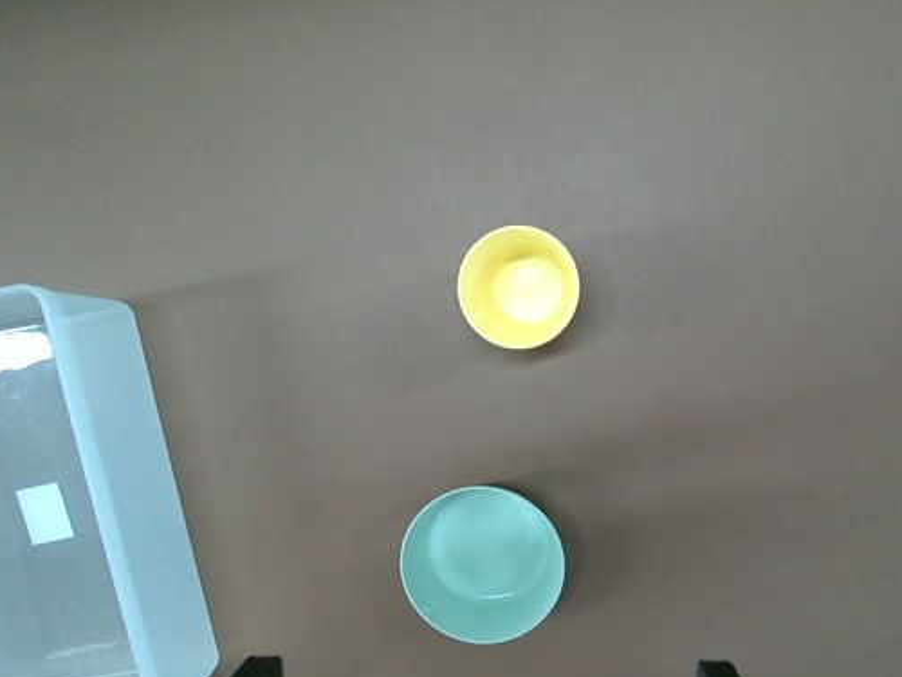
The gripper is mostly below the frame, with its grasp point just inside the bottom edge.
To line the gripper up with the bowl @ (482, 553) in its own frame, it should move 0.034 m to the left and 0.086 m down.
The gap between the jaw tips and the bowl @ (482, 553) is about 0.388 m.
